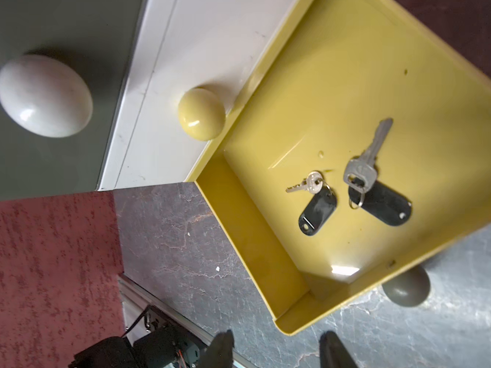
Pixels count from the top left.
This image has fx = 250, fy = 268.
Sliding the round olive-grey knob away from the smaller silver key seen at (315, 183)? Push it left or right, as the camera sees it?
Right.
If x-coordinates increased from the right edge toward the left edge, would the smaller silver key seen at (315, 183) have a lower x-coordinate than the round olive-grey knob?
No.
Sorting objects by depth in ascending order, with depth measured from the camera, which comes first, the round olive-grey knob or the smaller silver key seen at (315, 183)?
The round olive-grey knob.
